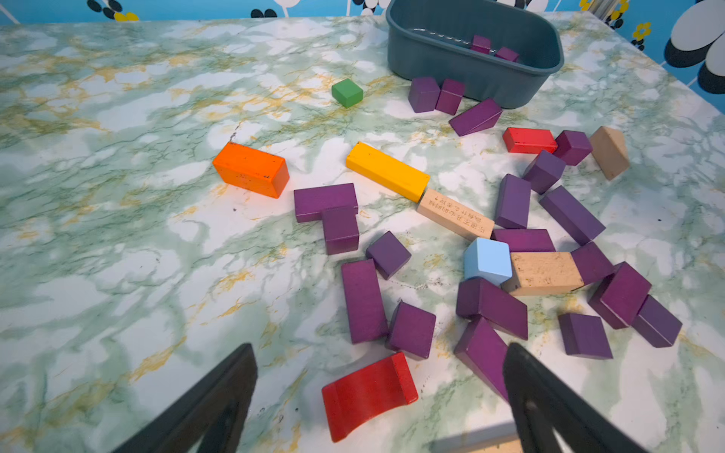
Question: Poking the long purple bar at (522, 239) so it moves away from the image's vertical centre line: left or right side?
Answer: Left.

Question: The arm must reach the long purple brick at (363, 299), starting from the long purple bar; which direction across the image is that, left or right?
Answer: Left.

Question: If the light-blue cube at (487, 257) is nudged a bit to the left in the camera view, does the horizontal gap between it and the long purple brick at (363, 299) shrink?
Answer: Yes.

